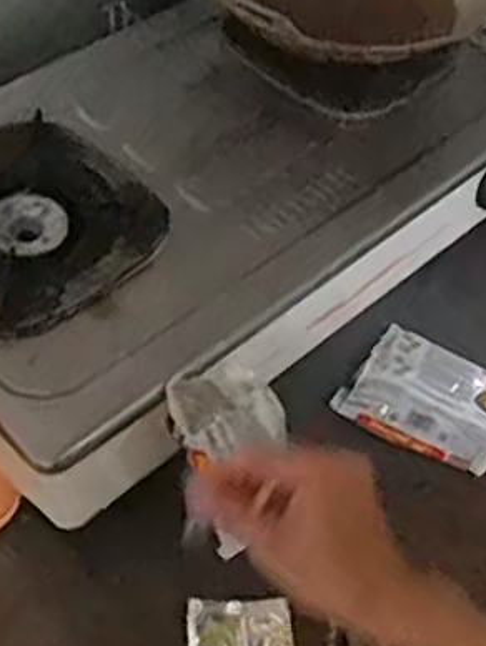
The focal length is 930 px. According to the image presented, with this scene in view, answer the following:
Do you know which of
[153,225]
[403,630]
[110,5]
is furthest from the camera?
[110,5]

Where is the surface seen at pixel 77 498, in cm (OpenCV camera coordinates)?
(-13.4, 14.2, 73.9)

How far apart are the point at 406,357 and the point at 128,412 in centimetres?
28.4

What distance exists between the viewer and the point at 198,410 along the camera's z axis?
0.702 meters

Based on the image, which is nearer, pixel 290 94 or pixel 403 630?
pixel 403 630

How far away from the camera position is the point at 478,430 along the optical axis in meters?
0.833

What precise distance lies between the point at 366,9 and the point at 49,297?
477 mm

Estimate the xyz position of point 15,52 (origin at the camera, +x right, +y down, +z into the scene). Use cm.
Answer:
(-23.5, -28.0, 96.0)

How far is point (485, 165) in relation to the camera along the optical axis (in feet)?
3.249

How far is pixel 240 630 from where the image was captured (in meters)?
0.714

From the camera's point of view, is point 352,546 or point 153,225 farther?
point 153,225

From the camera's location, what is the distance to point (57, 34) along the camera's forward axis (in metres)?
0.961

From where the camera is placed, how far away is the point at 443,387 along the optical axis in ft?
2.797

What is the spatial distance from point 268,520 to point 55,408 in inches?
9.32

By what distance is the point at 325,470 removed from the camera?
527mm

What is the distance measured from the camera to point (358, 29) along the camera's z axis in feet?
3.232

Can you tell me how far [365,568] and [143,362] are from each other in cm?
29.8

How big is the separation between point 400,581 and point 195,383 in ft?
0.874

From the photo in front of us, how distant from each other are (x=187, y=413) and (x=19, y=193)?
26.9 centimetres

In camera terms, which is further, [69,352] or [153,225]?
[153,225]

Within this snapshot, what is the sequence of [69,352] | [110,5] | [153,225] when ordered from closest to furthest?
[69,352], [153,225], [110,5]

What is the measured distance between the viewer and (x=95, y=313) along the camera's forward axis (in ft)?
2.482

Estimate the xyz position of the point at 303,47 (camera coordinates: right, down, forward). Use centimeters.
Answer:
(5.4, -25.2, 87.5)
